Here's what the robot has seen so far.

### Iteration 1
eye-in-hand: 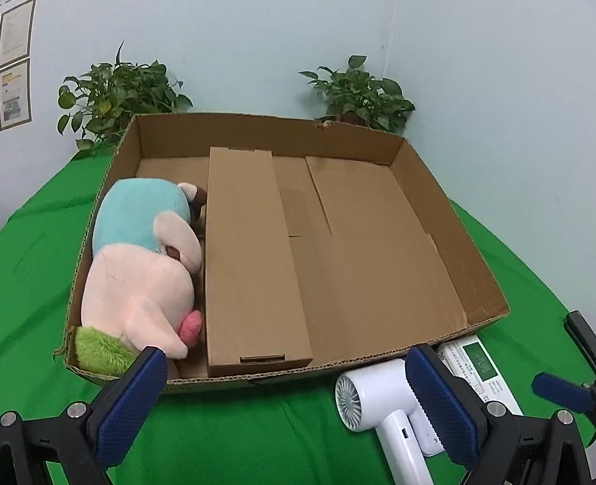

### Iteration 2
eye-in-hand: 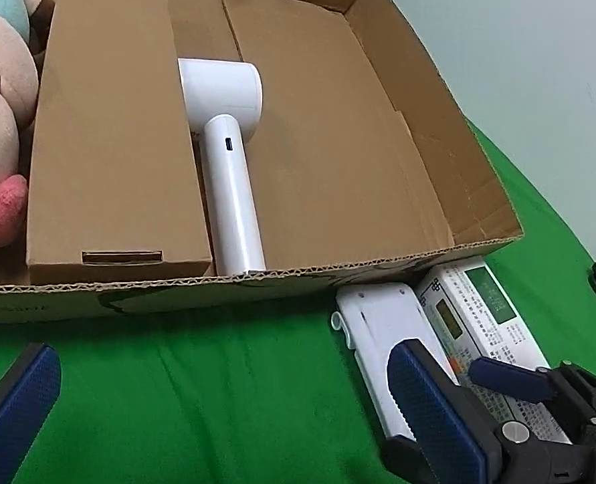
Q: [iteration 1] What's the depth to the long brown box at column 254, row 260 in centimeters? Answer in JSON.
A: {"value_cm": 24.8}
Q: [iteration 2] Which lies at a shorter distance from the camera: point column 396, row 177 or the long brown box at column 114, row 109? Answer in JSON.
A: {"value": "long brown box at column 114, row 109"}
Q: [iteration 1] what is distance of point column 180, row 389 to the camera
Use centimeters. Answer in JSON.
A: {"value_cm": 18.6}
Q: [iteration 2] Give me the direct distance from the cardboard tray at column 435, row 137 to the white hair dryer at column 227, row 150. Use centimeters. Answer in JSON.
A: {"value_cm": 23.2}
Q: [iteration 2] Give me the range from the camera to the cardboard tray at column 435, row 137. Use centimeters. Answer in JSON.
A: {"value_cm": 38.2}
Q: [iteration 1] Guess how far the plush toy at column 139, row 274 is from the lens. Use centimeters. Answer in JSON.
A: {"value_cm": 18.2}
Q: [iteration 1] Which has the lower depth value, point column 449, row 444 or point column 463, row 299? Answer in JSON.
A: {"value": "point column 449, row 444"}
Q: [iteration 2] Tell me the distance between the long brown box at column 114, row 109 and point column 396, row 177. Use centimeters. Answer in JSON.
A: {"value_cm": 25.7}
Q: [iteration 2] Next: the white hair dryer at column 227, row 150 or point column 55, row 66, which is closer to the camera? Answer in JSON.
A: {"value": "point column 55, row 66"}
